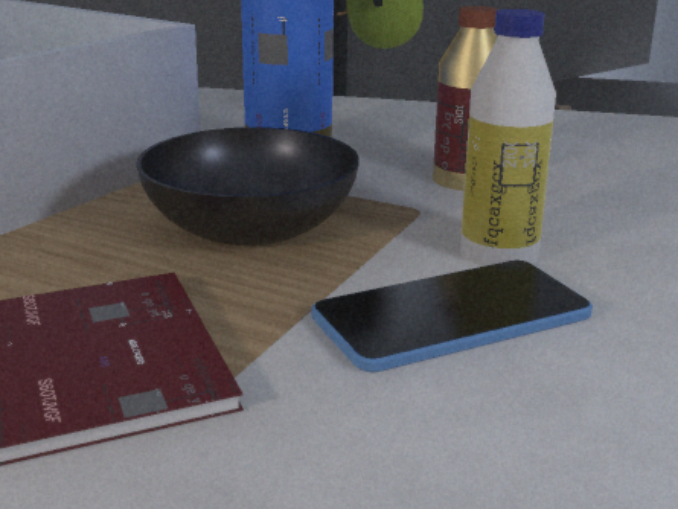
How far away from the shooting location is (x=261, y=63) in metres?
0.698

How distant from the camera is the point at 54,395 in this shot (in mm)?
420

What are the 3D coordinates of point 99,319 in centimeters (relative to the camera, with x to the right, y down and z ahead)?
(-13.3, 3.6, 48.8)

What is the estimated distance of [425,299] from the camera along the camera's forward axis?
20.42 inches

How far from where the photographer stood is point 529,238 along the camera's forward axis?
22.53 inches

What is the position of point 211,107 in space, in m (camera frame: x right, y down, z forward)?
(-0.139, -0.160, 0.942)

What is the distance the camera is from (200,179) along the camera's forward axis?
2.191ft

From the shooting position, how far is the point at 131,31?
2.488 feet

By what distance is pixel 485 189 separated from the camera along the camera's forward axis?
1.837 feet

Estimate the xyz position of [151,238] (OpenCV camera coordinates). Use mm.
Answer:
(-132, -12, 615)

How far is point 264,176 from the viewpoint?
0.682 meters

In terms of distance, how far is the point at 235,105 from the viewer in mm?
949
